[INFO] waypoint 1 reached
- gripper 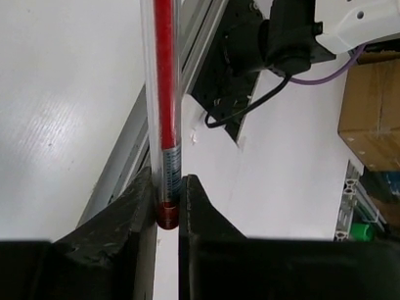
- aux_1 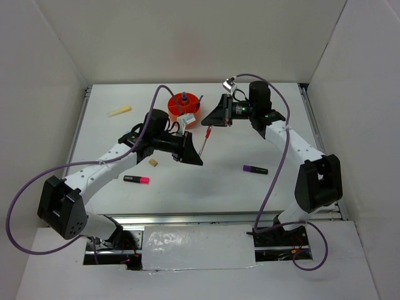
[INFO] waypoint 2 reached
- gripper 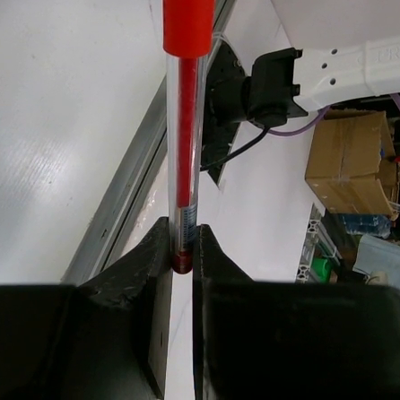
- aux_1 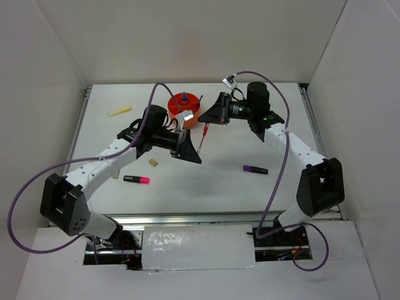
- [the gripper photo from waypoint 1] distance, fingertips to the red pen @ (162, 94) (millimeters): 59
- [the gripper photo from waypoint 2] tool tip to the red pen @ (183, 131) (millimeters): 63
